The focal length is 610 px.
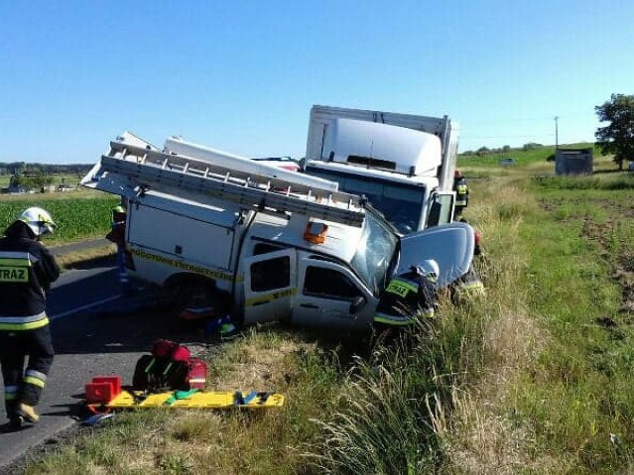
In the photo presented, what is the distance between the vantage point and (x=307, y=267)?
7162 mm

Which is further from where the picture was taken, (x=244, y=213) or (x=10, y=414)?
(x=244, y=213)

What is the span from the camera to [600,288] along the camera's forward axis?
28.5 ft

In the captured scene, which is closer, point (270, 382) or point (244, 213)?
point (270, 382)

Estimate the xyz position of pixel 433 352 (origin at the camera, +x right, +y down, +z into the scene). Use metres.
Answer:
(1.01, 1.00, 5.30)

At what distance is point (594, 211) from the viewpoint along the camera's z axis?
66.4 ft

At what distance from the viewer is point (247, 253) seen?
24.2 feet

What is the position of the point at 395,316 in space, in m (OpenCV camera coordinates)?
(0.81, 0.82, 6.34)

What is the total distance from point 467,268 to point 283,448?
3559mm

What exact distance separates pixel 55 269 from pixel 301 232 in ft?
9.89

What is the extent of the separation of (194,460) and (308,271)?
3.15 metres

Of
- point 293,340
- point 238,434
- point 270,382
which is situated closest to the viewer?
point 238,434

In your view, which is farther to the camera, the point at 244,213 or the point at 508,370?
the point at 244,213

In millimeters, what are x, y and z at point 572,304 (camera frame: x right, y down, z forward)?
(3277, 864, 7790)

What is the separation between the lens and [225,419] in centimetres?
501

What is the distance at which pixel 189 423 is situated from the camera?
15.6 ft

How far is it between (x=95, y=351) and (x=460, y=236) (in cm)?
470

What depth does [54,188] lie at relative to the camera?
72.5m

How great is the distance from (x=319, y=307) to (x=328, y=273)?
44 cm

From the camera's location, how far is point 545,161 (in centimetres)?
7776

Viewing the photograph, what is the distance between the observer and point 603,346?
606 cm

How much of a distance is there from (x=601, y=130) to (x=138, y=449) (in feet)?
188

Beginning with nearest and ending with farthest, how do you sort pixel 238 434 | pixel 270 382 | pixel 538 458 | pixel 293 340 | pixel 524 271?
pixel 538 458 → pixel 238 434 → pixel 270 382 → pixel 293 340 → pixel 524 271
